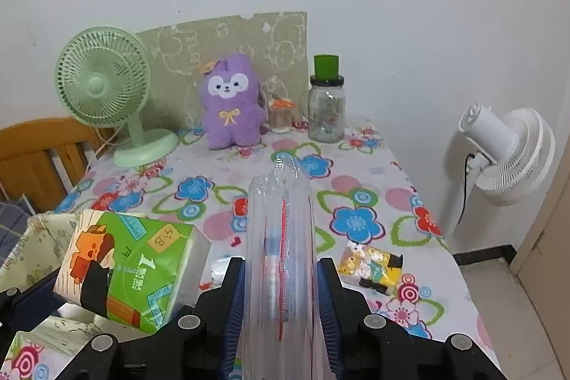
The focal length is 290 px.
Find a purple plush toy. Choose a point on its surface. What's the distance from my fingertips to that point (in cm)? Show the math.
Where the fingertips would meet: at (282, 273), depth ≈ 12.9 cm
Purple plush toy: at (234, 116), depth ≈ 59.2 cm
Ahead = object depth − fingertip depth = 59.2 − 12.9 = 46.3 cm
Right of the fingertips ≈ -9.7 cm
Down from the fingertips ≈ -19.9 cm
Total distance = √(ahead² + right² + down²) = √(46.3² + (-9.7)² + (-19.9)²) = 51.3 cm
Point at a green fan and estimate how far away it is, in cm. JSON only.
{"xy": [103, 76], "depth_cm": 43.4}
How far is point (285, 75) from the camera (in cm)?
67.1
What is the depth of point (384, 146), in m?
0.60
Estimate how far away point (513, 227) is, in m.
1.01
